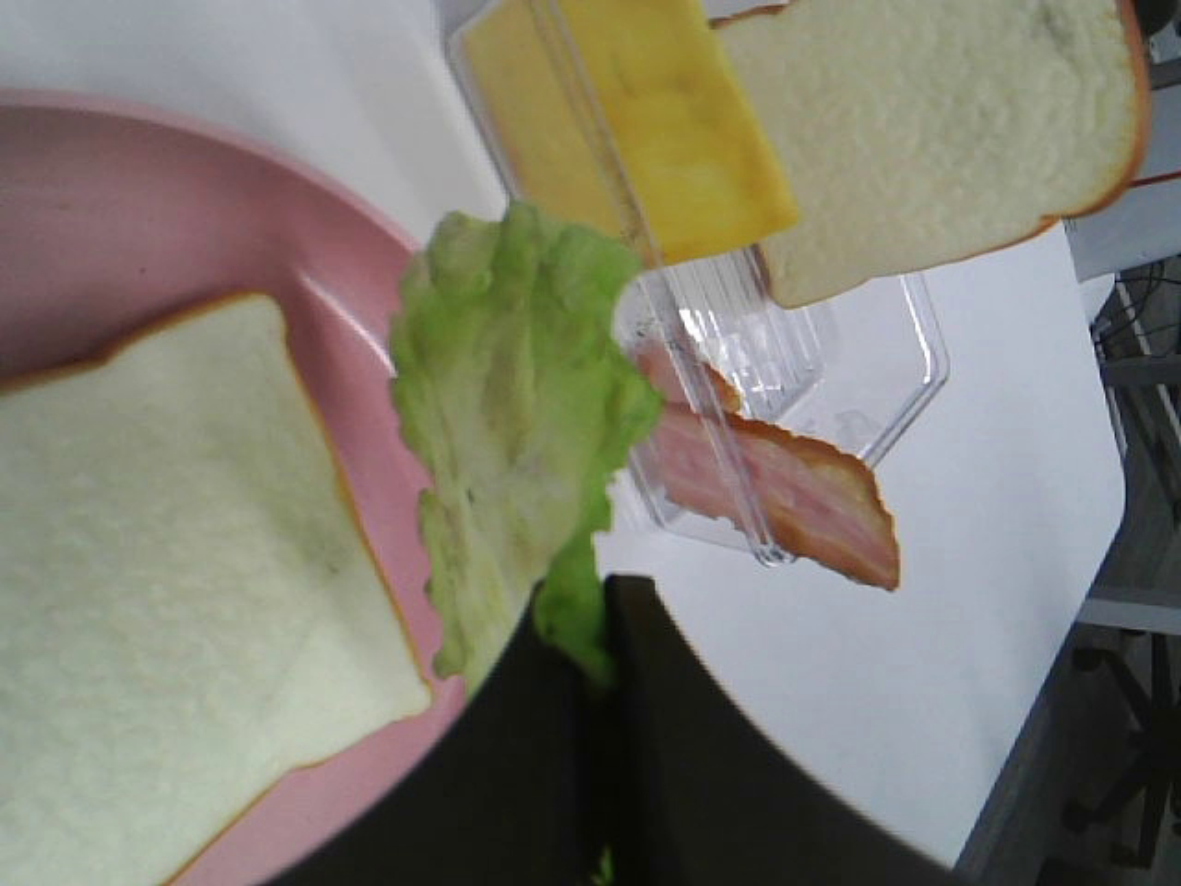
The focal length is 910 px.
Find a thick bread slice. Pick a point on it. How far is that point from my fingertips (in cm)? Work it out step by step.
Where the fingertips would meet: pixel (586, 641), depth ~ 12.1 cm
Thick bread slice: pixel (203, 641), depth ~ 18.3 cm
Ahead = object depth - fingertip depth = 18.3 - 12.1 = 6.2 cm
Right of the fingertips ~ -7.6 cm
Down from the fingertips ~ 1.6 cm
Total distance = sqrt(ahead**2 + right**2 + down**2) = sqrt(6.2**2 + (-7.6)**2 + 1.6**2) = 9.9 cm
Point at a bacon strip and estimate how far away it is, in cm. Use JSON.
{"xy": [818, 493], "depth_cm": 24.6}
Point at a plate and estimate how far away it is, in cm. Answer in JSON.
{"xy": [141, 213], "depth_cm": 19.6}
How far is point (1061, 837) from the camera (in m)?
2.295
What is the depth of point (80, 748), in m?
0.168
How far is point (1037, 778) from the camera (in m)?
2.220
